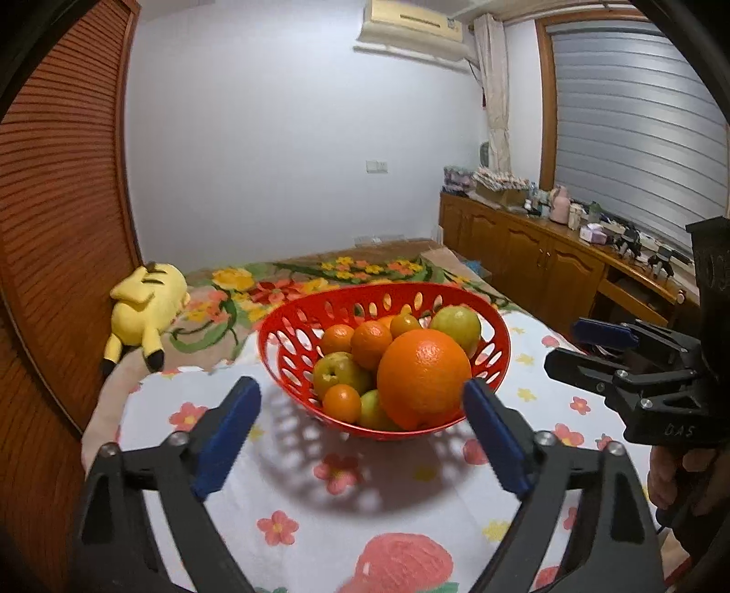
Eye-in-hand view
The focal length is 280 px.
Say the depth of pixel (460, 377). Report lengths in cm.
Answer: 19.1cm
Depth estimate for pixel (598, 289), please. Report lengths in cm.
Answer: 101.6cm
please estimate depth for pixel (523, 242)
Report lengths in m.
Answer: 1.469m
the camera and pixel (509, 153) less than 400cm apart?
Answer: yes
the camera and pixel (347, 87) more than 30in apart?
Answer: yes
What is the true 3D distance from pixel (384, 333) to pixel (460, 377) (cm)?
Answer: 8.8cm
